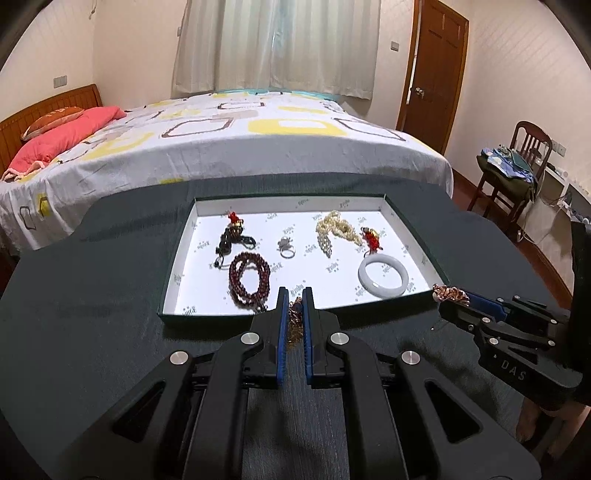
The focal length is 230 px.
Operator: depth from camera for the spot at pixel column 472, row 350
Tell me briefly.
Robot: Along the camera's viewing axis, the spot at pixel column 472, row 350 is 0.190 metres out.
Operator: depth from camera for the spot at pixel column 359, row 73
Tell me briefly.
Robot: Along the camera's viewing axis, the spot at pixel column 359, row 73 is 1.482 metres out.
Operator: depth from camera for the spot at pixel column 137, row 304
Tell me briefly.
Robot: Along the camera's viewing axis, the spot at pixel column 137, row 304 is 0.213 metres out.
Operator: depth from camera for the spot at pixel column 176, row 77
Tell me briefly.
Robot: Along the camera's viewing axis, the spot at pixel column 176, row 77 is 1.279 metres out.
